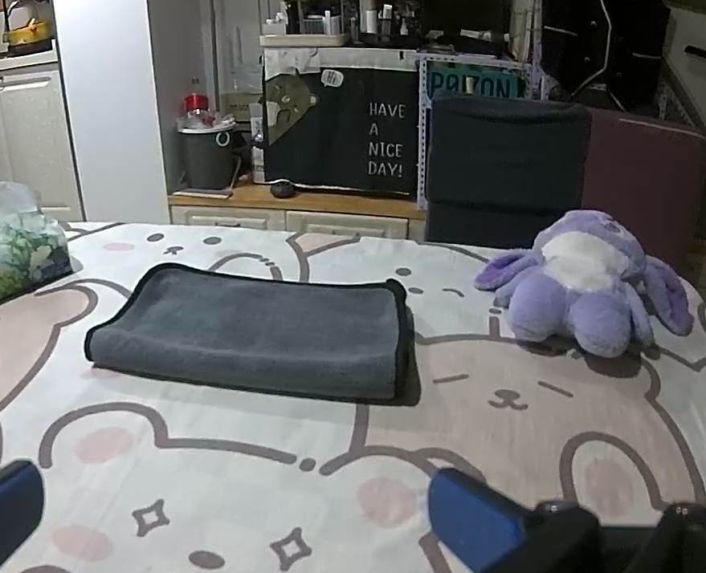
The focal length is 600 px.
Q1. pixel [411, 64] vs pixel [10, 498], which is further away
Tell me briefly.
A1. Pixel [411, 64].

Q2. What depth does the camera see pixel [34, 56] at? Tell me briefly.
A2. It's roughly 2.16 meters from the lens.

Q3. Tell me if pixel [120, 58] is nearer to the camera than 0.95 meters. True or false?
A3. false

